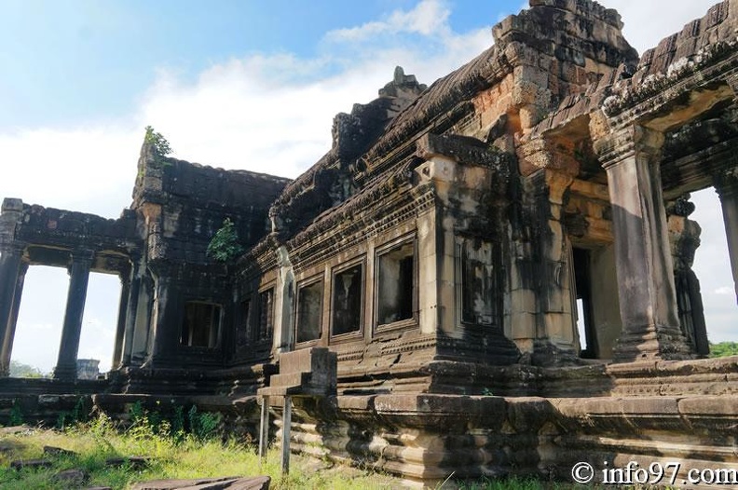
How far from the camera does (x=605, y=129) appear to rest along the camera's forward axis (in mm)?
7281

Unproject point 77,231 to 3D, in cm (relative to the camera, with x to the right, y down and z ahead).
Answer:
(-743, -34, 1552)

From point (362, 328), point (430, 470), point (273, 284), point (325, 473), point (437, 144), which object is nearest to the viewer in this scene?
point (430, 470)

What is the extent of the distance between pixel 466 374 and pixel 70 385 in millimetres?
11441

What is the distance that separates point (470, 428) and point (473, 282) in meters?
2.69

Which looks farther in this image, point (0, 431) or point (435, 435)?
point (0, 431)

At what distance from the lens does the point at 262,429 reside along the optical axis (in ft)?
24.1

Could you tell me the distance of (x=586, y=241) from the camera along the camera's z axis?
952cm

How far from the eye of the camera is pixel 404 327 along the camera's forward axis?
27.9 feet

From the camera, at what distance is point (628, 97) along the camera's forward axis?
6.91m

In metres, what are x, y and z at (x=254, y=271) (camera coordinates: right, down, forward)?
(-2.67, 0.62, 14.20)

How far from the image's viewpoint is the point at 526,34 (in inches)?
349

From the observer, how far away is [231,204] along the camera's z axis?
53.0 feet

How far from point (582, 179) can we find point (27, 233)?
1307cm

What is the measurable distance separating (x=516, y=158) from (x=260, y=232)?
9.00 m

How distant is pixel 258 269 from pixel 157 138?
4927 millimetres

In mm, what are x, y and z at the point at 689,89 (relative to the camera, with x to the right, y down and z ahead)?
(3324, -1611, 6316)

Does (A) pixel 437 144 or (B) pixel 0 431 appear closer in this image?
(A) pixel 437 144

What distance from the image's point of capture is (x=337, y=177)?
13.3 m

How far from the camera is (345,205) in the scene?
1035 cm

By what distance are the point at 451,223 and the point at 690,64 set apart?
132 inches

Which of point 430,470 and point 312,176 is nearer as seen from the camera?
point 430,470

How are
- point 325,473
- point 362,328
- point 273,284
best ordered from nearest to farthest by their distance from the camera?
point 325,473 → point 362,328 → point 273,284
